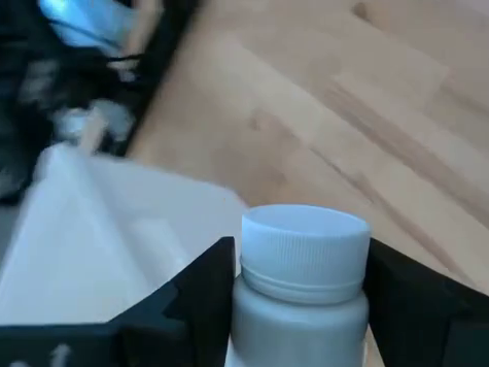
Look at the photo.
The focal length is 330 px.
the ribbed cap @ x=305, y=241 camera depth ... 76 millimeters
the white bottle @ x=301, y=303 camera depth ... 77 millimeters
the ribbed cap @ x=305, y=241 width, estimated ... 31 millimeters
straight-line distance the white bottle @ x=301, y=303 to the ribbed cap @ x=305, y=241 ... 15 millimeters
